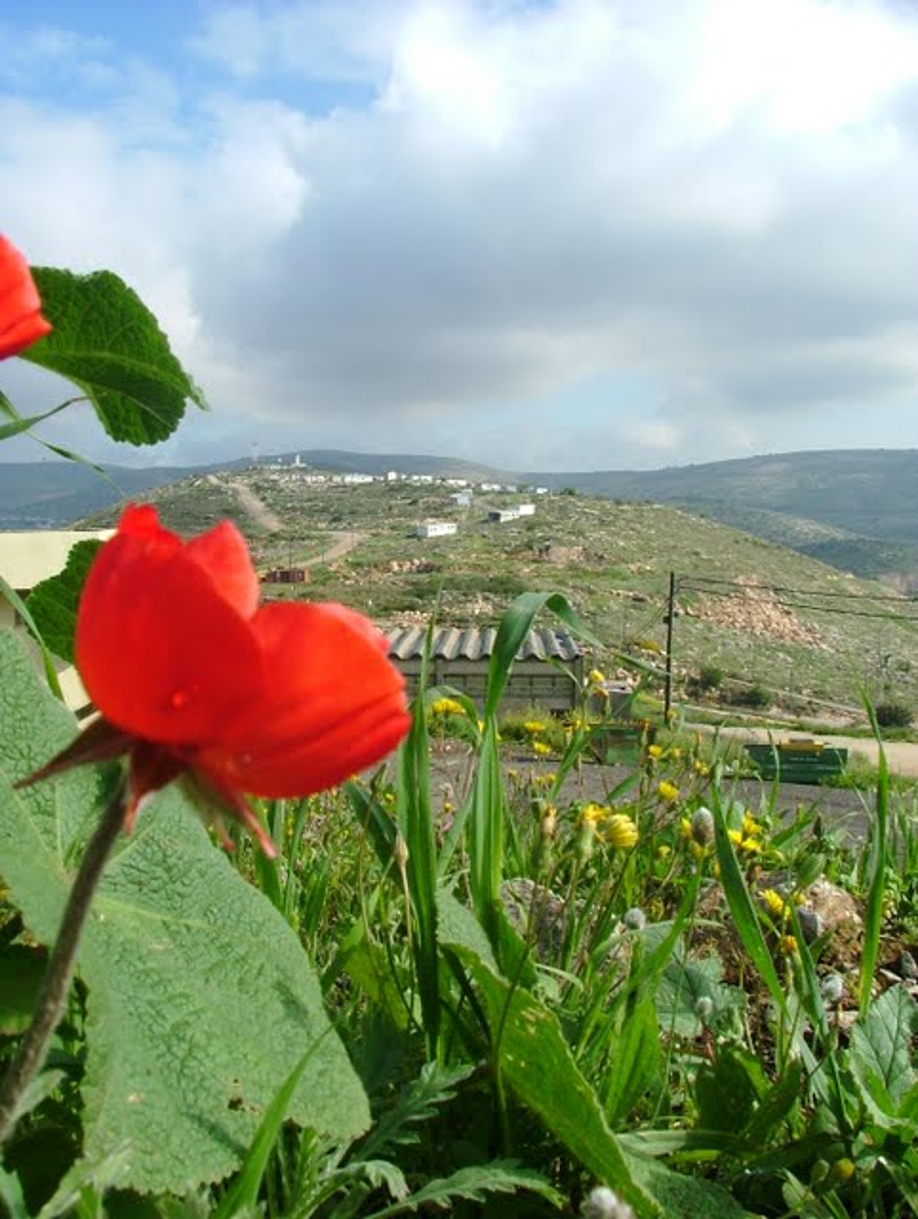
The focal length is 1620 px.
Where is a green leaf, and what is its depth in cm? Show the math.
Location: (539, 1058)
Edges: (440, 894), (642, 1214)
Size in pixels = √((642 − 440)² + (1214 − 894)²) = 378 px
Physical size ≈ 14.0 cm
Depth = focal length × physical size ÷ size in pixels = 1620 × 14.0 ÷ 378 = 60.0 cm
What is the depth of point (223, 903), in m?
0.591
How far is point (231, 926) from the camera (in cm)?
58.6
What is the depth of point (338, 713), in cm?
48.8
